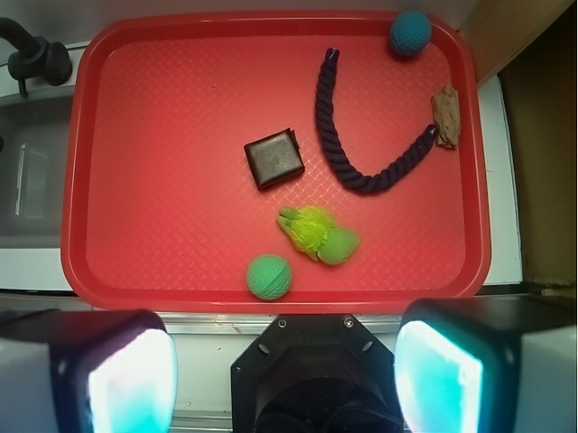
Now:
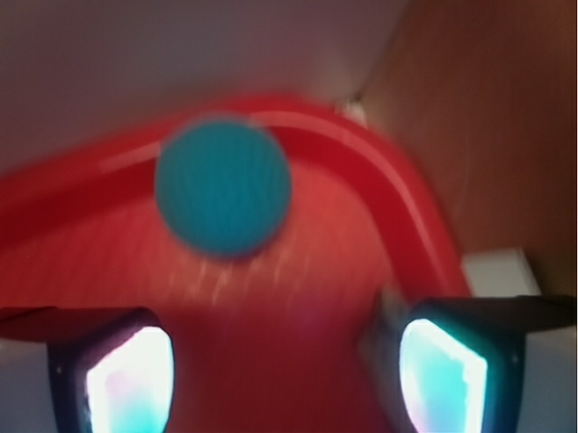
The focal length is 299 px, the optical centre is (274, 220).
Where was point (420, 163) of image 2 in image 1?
[474, 54]
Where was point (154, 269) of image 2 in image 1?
[374, 58]
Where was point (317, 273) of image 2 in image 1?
[426, 79]
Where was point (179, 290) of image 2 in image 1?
[380, 67]
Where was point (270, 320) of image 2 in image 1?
[406, 86]
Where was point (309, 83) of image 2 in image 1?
[444, 19]
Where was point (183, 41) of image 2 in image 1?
out of view
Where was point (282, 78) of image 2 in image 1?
[436, 13]
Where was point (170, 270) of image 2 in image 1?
[379, 60]
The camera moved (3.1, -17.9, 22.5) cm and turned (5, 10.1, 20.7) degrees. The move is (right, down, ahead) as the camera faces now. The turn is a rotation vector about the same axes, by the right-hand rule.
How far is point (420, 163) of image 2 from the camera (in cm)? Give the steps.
Same point in image 1: (474, 54)
Lens distortion: too large to triangulate
Estimated depth ≈ 10.9 cm
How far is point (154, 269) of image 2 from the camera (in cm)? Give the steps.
Same point in image 1: (374, 58)
Lens distortion: small
Without the rotation = (374, 58) rotated by (-5, -10.1, -20.7) degrees = (262, 80)
Shift in y = 80 - 269 = -189 px
Pixels from centre = 80 - 220 = -140 px
Depth = (focal length · move down - pixels from centre · move ahead) / shift = (299 · (-17.9) - (-140) · 22.5) / (-189) = (-5352.1 - (-3150)) / (-189) = -2202.1 / (-189) = 11.7 cm
